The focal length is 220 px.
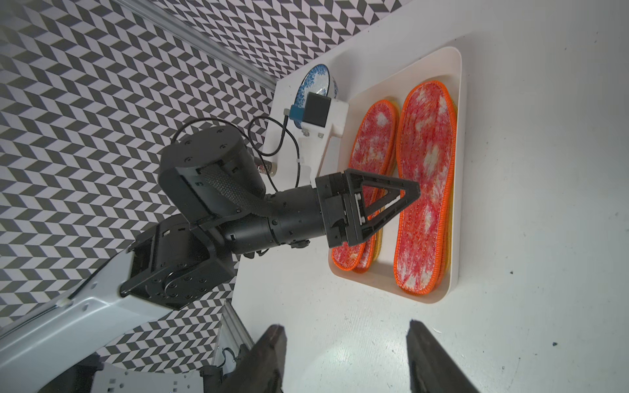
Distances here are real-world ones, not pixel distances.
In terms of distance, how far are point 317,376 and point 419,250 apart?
0.279 m

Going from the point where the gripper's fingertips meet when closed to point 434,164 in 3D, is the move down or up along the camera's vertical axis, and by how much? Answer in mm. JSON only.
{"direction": "up", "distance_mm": 95}

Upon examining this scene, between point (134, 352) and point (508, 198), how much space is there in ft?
3.018

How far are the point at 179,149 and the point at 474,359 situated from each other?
332 mm

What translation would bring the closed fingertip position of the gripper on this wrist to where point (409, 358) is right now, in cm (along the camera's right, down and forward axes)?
(3.1, 0.6, -0.9)

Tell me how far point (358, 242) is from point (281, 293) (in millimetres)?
349

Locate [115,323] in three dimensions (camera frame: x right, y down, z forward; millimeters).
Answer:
(-212, 109, 217)

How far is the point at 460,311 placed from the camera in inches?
9.25

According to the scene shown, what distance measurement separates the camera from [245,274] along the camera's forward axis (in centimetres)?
64.6

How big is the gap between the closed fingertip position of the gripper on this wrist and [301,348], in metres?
0.377

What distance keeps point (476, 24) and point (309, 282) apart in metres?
0.436

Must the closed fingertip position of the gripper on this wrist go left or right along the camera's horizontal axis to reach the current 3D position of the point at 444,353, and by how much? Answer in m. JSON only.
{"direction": "right", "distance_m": 0.039}

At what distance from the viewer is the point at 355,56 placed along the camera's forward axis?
0.430 m

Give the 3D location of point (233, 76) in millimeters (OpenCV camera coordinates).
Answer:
(-300, -377, 690)

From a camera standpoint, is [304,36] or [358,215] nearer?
[358,215]

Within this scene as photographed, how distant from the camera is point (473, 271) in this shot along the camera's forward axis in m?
0.232

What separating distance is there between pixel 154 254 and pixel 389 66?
403 millimetres

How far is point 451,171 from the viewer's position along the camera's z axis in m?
0.237

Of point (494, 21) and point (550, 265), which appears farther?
point (494, 21)

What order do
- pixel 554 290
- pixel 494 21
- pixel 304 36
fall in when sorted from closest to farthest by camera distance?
1. pixel 554 290
2. pixel 494 21
3. pixel 304 36

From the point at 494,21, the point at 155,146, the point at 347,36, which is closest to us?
the point at 494,21

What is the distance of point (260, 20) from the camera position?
19.94 inches

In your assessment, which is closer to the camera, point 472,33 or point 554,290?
point 554,290

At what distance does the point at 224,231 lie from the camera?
0.747 feet

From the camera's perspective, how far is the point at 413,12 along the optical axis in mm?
347

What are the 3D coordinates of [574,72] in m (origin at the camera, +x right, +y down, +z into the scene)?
(0.223, -0.114, 0.199)

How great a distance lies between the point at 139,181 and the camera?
1.897 feet
